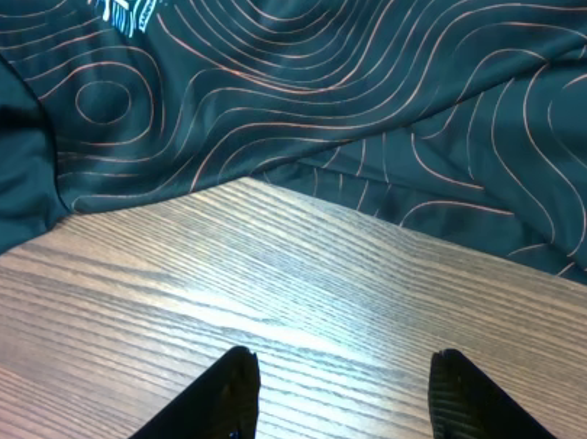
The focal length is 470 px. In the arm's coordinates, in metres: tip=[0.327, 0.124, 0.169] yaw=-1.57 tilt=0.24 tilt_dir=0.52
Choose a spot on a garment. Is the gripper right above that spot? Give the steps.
Garment: at (528, 94)
Going straight down, the gripper lands at: (382, 195)
Error right in the picture ≈ 0.075 m
Error up in the picture ≈ 0.057 m
Picture right, in the arm's axes = (cos(yaw), sin(yaw)) = (cos(-1.57), sin(-1.57)) = (0.001, -1.000)
Picture up, in the arm's axes = (-sin(yaw), cos(yaw)) = (1.000, 0.001)
Move = error right · picture right + error up · picture up = 0.075 · (0.001, -1.000) + 0.057 · (1.000, 0.001) = (0.057, -0.075) m
Target = tip + move = (0.327, 0.124) + (0.057, -0.075) = (0.384, 0.049) m
Distance to move = √(0.057² + (-0.075)²) = 0.094 m
Lined up (within 0.02 m)? 0.094 ≥ 0.02, so no
